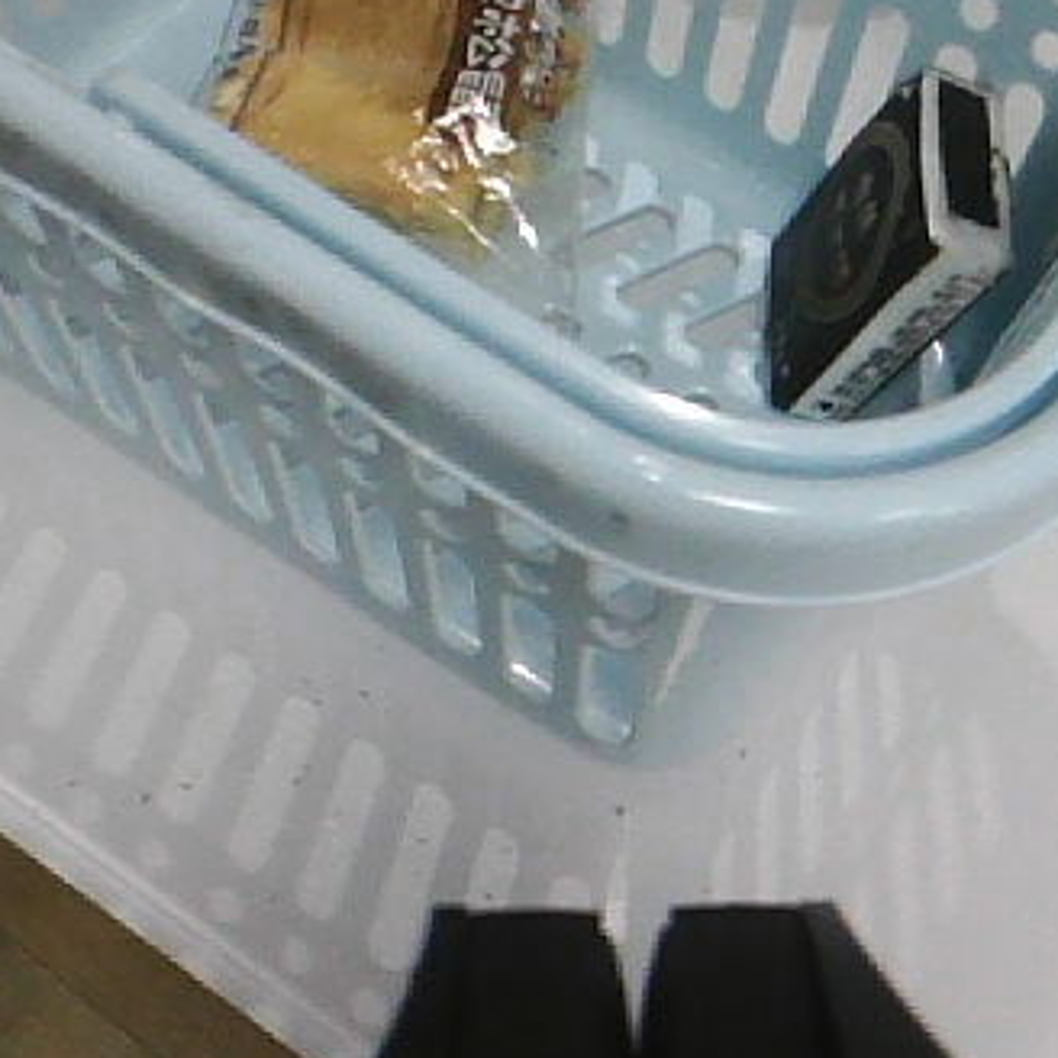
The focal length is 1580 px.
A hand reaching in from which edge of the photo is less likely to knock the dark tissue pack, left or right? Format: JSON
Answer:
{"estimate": "left"}
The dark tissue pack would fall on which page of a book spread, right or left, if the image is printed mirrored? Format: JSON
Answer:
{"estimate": "left"}
